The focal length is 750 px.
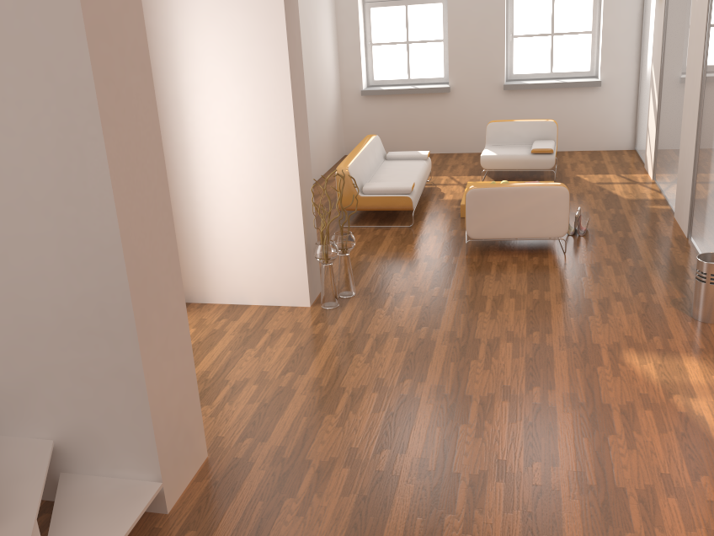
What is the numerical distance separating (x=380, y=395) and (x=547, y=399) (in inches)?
39.6

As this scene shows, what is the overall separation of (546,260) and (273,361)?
113 inches

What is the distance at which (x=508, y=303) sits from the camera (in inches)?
233

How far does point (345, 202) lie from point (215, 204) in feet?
7.52

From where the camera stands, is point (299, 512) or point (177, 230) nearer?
point (299, 512)

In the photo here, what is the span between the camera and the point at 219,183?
587 cm

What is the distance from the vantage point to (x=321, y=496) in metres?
3.78

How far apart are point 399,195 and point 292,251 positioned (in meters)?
2.25

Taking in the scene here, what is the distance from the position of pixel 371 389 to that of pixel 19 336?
215cm

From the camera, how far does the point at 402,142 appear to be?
37.7 feet

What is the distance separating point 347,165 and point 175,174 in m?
2.48

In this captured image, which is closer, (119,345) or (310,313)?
(119,345)

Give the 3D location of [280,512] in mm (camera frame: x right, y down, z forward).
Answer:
(-375, 1200, 3676)

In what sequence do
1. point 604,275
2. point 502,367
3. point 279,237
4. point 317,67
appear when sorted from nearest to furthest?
point 502,367 → point 279,237 → point 604,275 → point 317,67

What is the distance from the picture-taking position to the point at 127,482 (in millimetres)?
3662

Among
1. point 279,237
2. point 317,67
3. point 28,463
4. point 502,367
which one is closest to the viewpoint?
point 28,463

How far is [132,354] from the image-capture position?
3.41 meters

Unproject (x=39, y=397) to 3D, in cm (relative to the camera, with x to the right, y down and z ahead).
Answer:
(-156, 63, 363)

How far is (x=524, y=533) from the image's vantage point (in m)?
3.46

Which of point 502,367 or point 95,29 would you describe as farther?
point 502,367

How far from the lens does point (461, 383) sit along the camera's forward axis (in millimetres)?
4766

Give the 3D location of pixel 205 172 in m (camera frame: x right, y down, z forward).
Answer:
(-1.20, -0.76, 5.86)

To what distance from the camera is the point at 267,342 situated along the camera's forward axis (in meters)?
5.50
